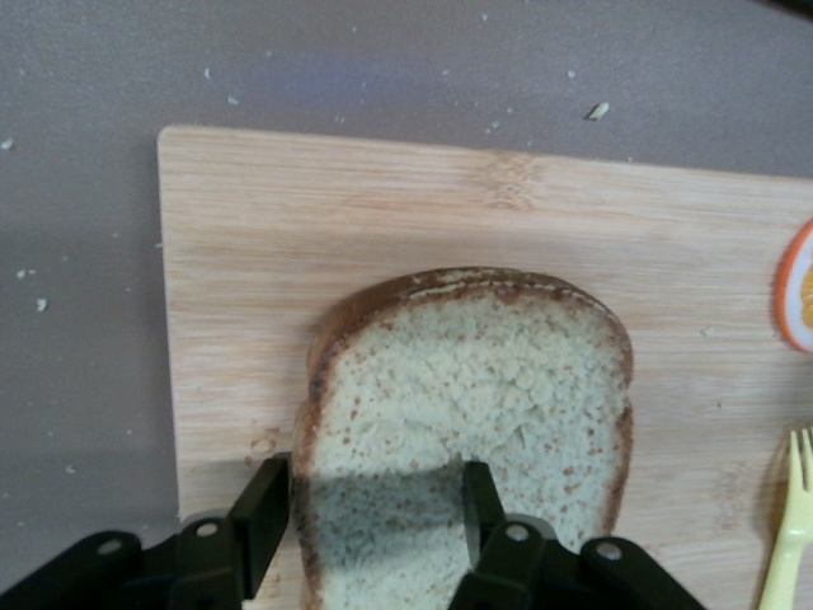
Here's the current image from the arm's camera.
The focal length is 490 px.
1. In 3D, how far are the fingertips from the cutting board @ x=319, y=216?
9.0 cm.
